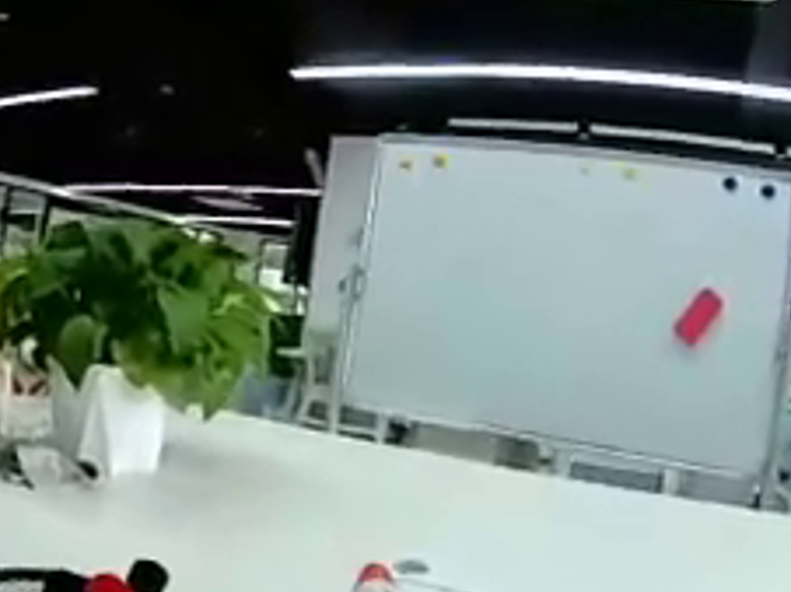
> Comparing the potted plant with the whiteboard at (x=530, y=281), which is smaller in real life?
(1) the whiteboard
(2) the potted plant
2
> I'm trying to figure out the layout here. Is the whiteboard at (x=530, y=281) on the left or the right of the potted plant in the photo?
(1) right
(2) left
1
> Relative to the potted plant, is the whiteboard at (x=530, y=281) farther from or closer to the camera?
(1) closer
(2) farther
2
